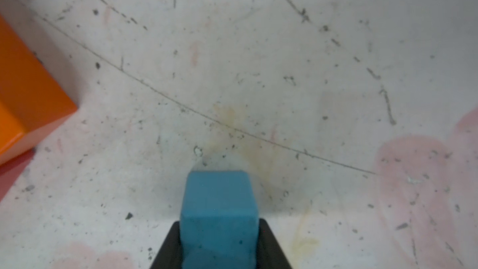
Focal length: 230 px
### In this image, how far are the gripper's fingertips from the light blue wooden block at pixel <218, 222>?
0.021 metres.

